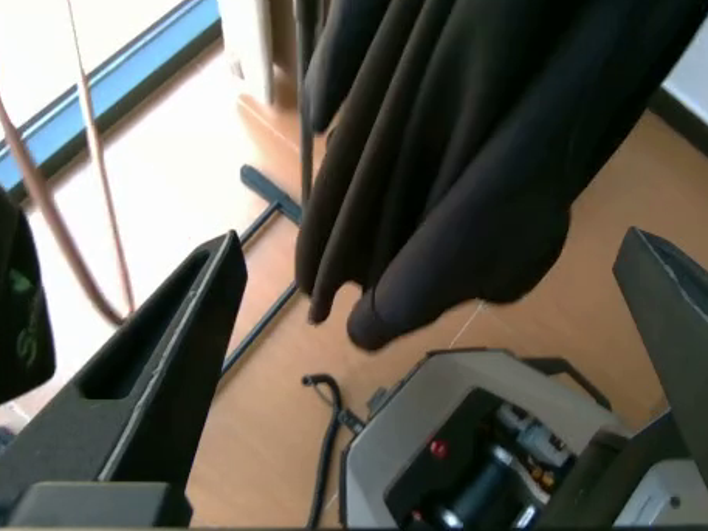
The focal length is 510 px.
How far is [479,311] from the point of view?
3.869ft

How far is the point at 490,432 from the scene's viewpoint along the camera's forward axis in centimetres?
94.9

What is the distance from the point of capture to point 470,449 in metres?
0.92

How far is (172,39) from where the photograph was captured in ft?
4.12

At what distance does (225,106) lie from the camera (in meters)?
1.26

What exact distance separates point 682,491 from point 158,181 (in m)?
1.16

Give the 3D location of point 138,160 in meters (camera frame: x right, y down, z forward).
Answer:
(-0.494, -0.243, 1.209)

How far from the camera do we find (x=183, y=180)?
3.957 ft

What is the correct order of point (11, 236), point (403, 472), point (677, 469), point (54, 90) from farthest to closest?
point (54, 90) → point (403, 472) → point (11, 236) → point (677, 469)

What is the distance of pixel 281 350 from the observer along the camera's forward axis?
1122 mm

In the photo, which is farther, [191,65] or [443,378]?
[191,65]

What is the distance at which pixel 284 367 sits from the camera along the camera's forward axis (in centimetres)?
111.4

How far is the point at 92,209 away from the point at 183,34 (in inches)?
18.73

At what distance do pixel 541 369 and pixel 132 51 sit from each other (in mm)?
1167

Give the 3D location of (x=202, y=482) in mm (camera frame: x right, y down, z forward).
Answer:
(-306, 441, 1049)

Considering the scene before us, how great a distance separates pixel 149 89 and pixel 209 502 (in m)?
0.95

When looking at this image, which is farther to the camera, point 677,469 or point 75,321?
point 75,321

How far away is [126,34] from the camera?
1.24 metres

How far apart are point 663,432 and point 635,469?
3.5 centimetres

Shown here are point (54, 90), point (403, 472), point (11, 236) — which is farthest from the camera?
point (54, 90)

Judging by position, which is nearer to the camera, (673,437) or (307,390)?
(673,437)

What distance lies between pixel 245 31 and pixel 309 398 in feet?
2.57

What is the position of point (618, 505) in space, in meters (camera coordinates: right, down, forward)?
(0.179, 0.163, 0.325)
